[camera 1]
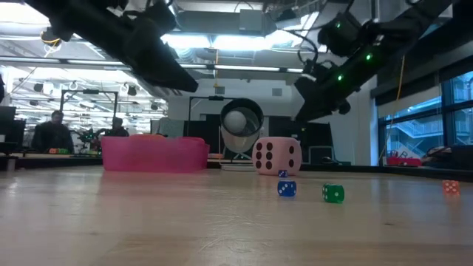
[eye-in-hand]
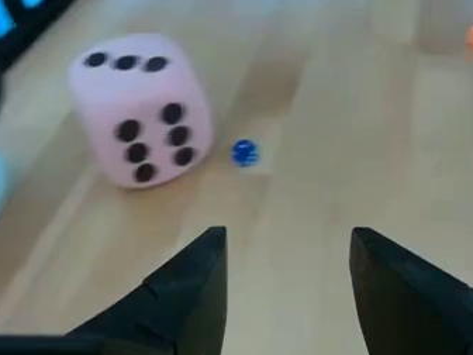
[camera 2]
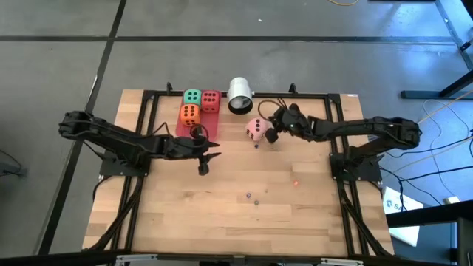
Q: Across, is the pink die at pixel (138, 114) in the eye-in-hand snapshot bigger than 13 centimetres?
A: no
